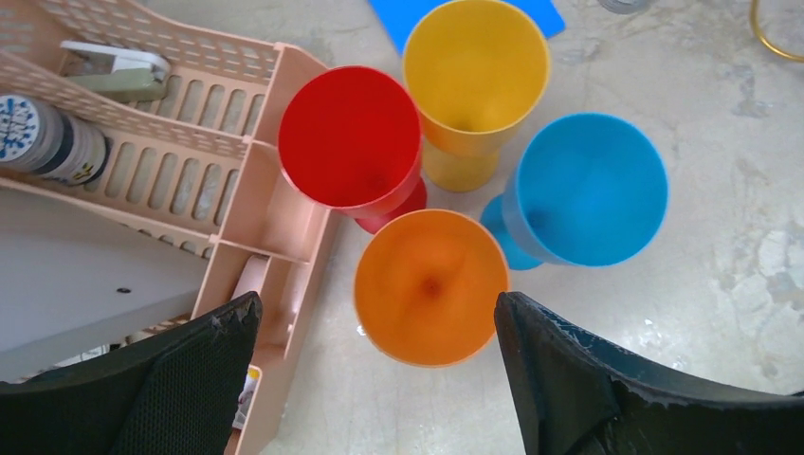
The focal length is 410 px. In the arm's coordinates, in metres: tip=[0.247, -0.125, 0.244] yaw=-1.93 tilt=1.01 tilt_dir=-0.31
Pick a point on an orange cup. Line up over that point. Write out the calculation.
Orange cup: pixel (430, 280)
Spot straight below the gripper: (408, 302)
Error right in the picture ≈ 0.015 m
Error up in the picture ≈ 0.017 m
Picture right, in the arm's axes = (cos(yaw), sin(yaw)) = (cos(-1.93), sin(-1.93)) = (-0.352, -0.936)
Picture up, in the arm's axes = (-sin(yaw), cos(yaw)) = (0.936, -0.352)
Move = error right · picture right + error up · picture up = 0.015 · (-0.352, -0.936) + 0.017 · (0.936, -0.352) = (0.011, -0.020) m
Goal = tip + move = (0.247, -0.125) + (0.011, -0.020) = (0.258, -0.145) m
Length of the move = √(0.011² + (-0.020)²) = 0.023 m
Already lined up (within 0.02 m)? 0.023 ≥ 0.02, so no
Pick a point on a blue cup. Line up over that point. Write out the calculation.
Blue cup: pixel (576, 212)
Spot straight below the gripper: (408, 302)
Error right in the picture ≈ 0.120 m
Error up in the picture ≈ 0.063 m
Picture right, in the arm's axes = (cos(yaw), sin(yaw)) = (cos(-1.93), sin(-1.93)) = (-0.352, -0.936)
Picture up, in the arm's axes = (-sin(yaw), cos(yaw)) = (0.936, -0.352)
Move = error right · picture right + error up · picture up = 0.120 · (-0.352, -0.936) + 0.063 · (0.936, -0.352) = (0.017, -0.134) m
Goal = tip + move = (0.247, -0.125) + (0.017, -0.134) = (0.264, -0.259) m
Length of the move = √(0.017² + (-0.134)²) = 0.135 m
Already lined up (within 0.02 m)? 0.135 ≥ 0.02, so no
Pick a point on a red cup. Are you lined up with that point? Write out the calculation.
Red cup: pixel (350, 128)
Spot straight below the gripper: (408, 302)
Error right in the picture ≈ -0.039 m
Error up in the picture ≈ 0.117 m
Picture right, in the arm's axes = (cos(yaw), sin(yaw)) = (cos(-1.93), sin(-1.93)) = (-0.352, -0.936)
Picture up, in the arm's axes = (-sin(yaw), cos(yaw)) = (0.936, -0.352)
Move = error right · picture right + error up · picture up = -0.039 · (-0.352, -0.936) + 0.117 · (0.936, -0.352) = (0.123, -0.005) m
Goal = tip + move = (0.247, -0.125) + (0.123, -0.005) = (0.370, -0.130) m
Length of the move = √(0.123² + (-0.005)²) = 0.123 m
Lined up (within 0.02 m)? 0.123 ≥ 0.02, so no
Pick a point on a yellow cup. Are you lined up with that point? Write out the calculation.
Yellow cup: pixel (476, 59)
Spot straight below the gripper: (408, 302)
Error right in the picture ≈ 0.048 m
Error up in the picture ≈ 0.166 m
Picture right, in the arm's axes = (cos(yaw), sin(yaw)) = (cos(-1.93), sin(-1.93)) = (-0.352, -0.936)
Picture up, in the arm's axes = (-sin(yaw), cos(yaw)) = (0.936, -0.352)
Move = error right · picture right + error up · picture up = 0.048 · (-0.352, -0.936) + 0.166 · (0.936, -0.352) = (0.138, -0.103) m
Goal = tip + move = (0.247, -0.125) + (0.138, -0.103) = (0.385, -0.228) m
Length of the move = √(0.138² + (-0.103)²) = 0.172 m
Lined up (within 0.02 m)? 0.172 ≥ 0.02, so no
